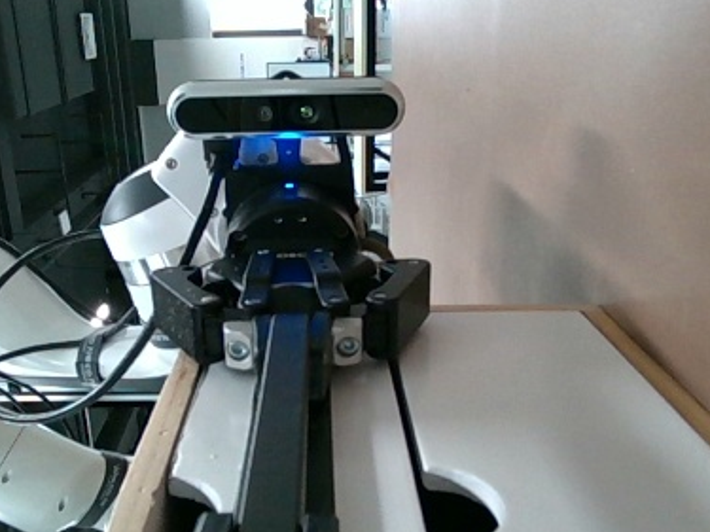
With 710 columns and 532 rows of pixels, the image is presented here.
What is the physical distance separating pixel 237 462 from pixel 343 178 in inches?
6.17

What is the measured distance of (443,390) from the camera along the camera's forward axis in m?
0.283

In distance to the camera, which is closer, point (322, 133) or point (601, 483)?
point (601, 483)

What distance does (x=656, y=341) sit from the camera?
0.322 meters

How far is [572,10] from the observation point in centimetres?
41.7

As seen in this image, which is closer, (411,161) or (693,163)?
(693,163)

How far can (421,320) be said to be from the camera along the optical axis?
0.319 m

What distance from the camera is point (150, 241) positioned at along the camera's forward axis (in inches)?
17.62

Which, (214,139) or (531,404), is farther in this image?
(214,139)

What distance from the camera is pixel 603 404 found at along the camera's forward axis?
27.4 centimetres

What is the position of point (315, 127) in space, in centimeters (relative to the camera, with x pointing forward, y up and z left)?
(32.5, 6.1, 1.8)

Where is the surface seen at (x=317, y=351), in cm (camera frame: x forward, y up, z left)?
(26.1, -3.1, 1.4)

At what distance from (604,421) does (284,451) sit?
0.134 meters

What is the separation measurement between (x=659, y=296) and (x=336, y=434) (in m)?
0.159

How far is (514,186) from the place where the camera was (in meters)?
0.546

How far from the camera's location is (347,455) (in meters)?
0.237

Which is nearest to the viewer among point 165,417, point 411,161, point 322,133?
point 165,417

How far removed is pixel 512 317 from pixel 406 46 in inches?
33.38

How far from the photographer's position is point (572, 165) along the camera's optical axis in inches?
16.64

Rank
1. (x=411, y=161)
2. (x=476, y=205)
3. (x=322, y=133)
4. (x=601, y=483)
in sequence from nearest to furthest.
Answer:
(x=601, y=483) → (x=322, y=133) → (x=476, y=205) → (x=411, y=161)

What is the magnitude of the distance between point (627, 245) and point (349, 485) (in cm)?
19.9

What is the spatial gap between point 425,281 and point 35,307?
336 mm

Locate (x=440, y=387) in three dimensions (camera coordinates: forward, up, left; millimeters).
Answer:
(286, -47, -33)
